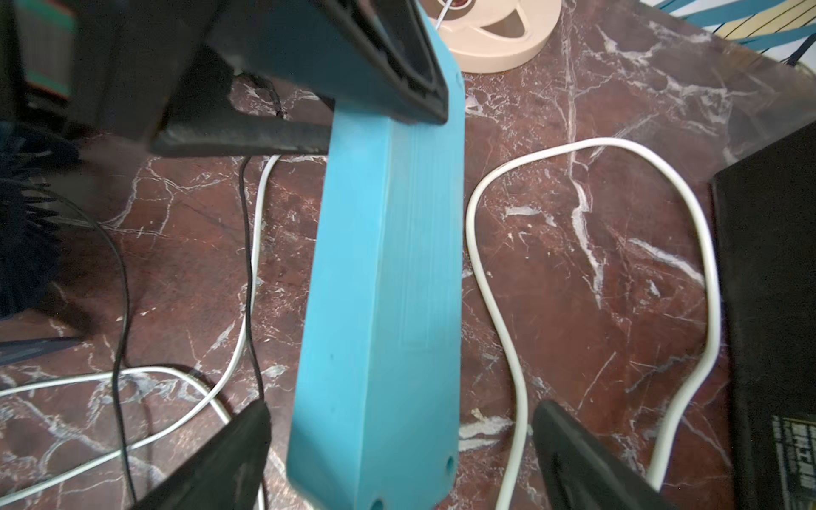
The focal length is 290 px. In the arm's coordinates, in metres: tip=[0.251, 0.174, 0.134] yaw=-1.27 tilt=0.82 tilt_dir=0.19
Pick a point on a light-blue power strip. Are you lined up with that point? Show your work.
Light-blue power strip: pixel (379, 287)
Where the gripper would land if lowered straight down: (402, 414)
Gap right in the picture ≈ -0.010 m
Gap up in the picture ≈ 0.035 m
Picture right, in the arm's axes = (cos(yaw), sin(yaw)) = (cos(-1.27), sin(-1.27)) = (0.296, -0.955)
Picture up, in the arm's axes = (-sin(yaw), cos(yaw)) = (0.955, 0.296)
Move = gap right · picture right + gap up · picture up = -0.010 · (0.296, -0.955) + 0.035 · (0.955, 0.296) = (0.030, 0.020) m
New position = tip + move = (0.251, 0.174) + (0.030, 0.020) = (0.281, 0.194) m
Length of the move = √(0.030² + 0.020²) = 0.036 m
Lined up (within 0.02 m)? 0.036 ≥ 0.02, so no
